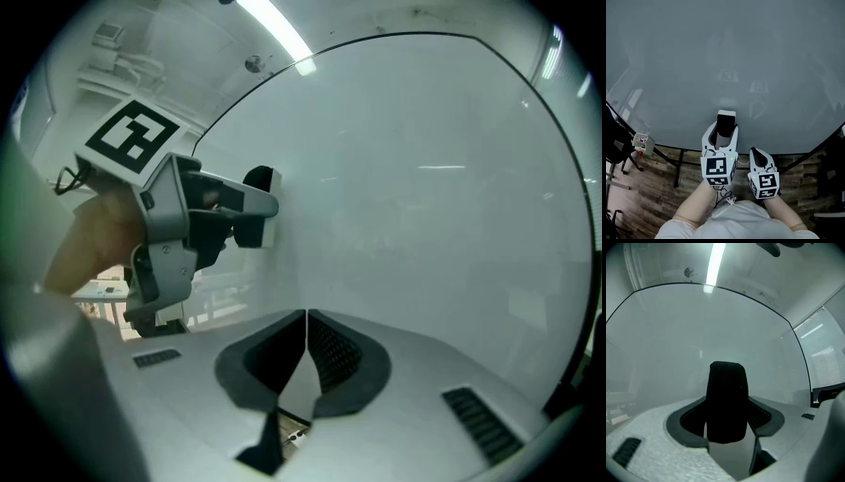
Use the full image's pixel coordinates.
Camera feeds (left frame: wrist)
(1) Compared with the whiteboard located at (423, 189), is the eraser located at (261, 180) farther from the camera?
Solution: Yes
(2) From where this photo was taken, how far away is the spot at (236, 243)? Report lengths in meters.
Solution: 0.252 meters
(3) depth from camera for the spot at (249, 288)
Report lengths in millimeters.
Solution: 224 millimeters
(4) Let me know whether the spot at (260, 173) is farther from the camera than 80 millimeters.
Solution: Yes
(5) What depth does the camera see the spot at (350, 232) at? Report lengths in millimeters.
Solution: 153 millimeters
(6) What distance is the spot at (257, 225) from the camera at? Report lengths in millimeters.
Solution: 167 millimeters
